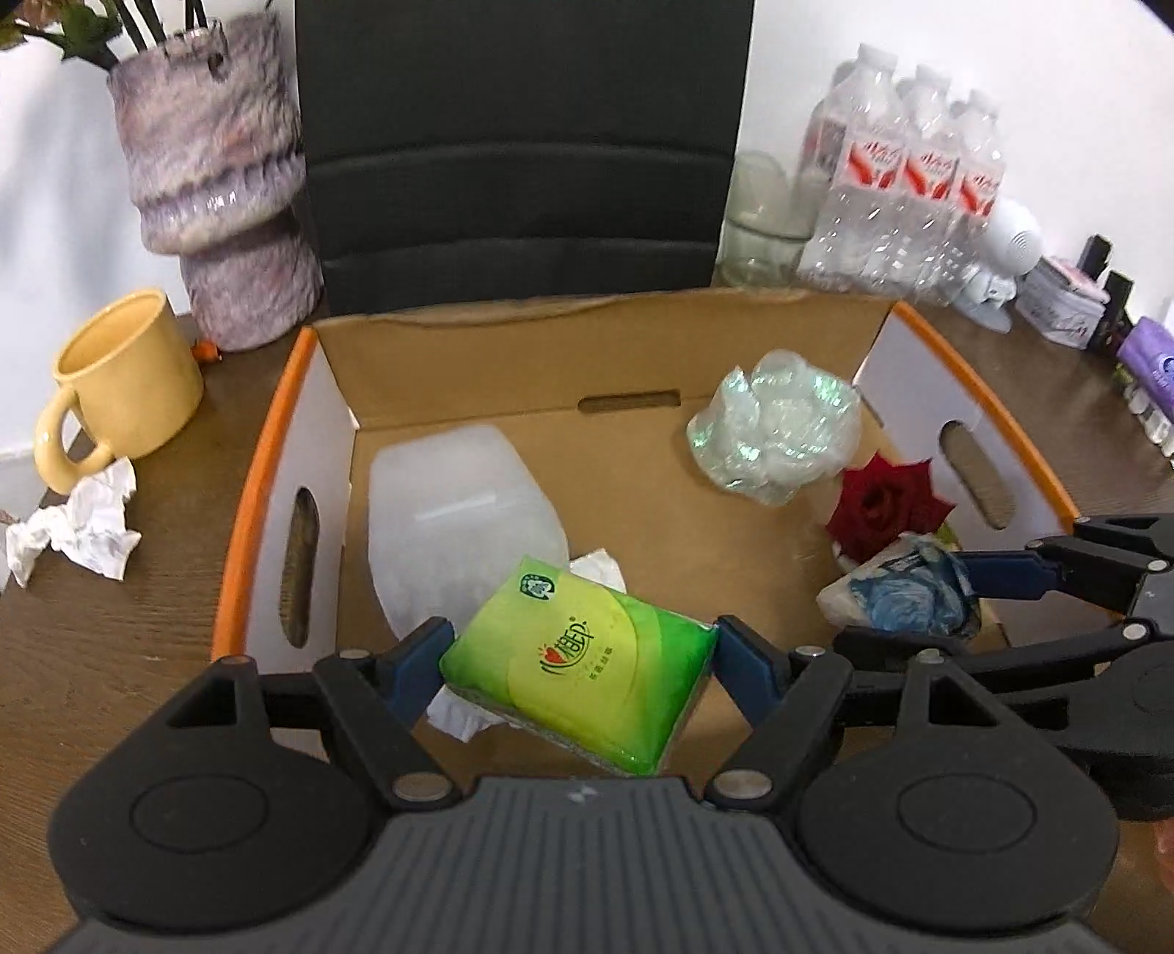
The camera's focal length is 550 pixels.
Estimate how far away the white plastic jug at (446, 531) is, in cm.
18.9
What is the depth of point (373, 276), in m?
0.307
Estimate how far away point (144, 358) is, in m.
0.240
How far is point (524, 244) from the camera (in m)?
0.311
